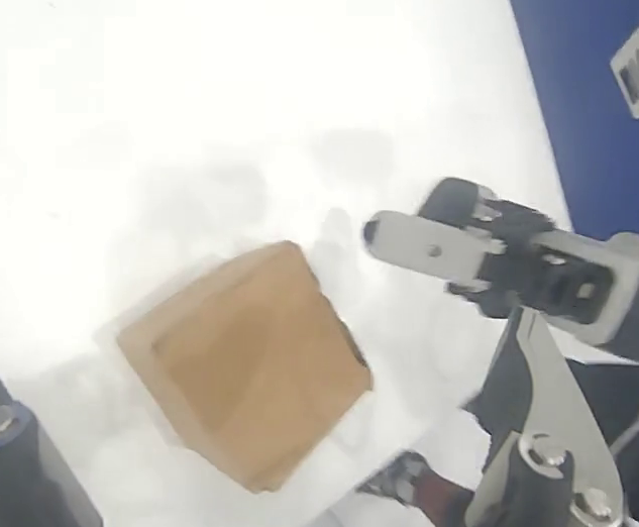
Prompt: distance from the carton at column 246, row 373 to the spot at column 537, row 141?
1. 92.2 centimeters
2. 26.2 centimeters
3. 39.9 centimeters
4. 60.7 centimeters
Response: 3.

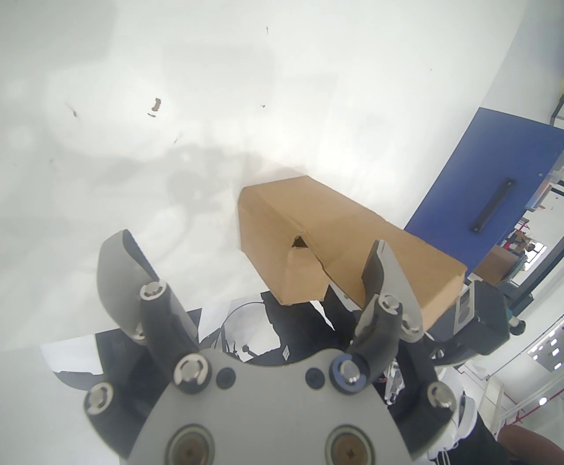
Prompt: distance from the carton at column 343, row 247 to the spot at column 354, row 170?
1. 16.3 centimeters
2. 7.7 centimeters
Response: 1.

